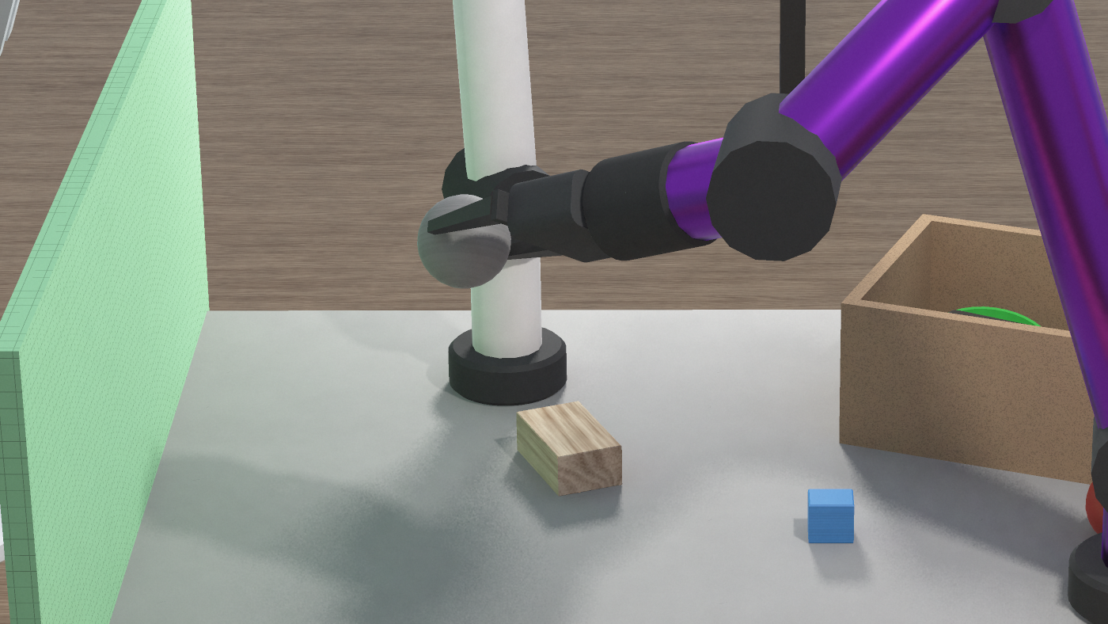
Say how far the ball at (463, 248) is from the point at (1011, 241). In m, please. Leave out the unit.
0.59
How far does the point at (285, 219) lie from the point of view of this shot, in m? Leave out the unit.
5.78
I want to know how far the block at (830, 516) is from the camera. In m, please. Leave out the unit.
2.74
